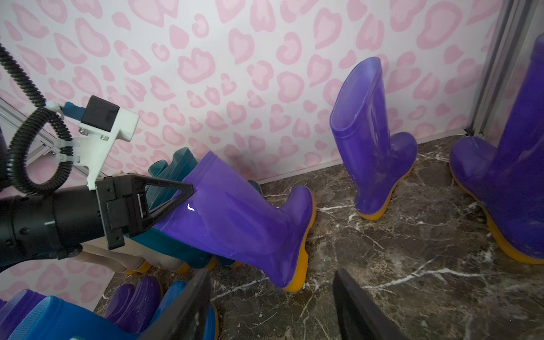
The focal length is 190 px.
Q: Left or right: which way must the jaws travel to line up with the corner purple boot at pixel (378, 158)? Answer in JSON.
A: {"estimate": "right"}
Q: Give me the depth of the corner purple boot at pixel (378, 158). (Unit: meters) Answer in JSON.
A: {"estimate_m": 0.340}
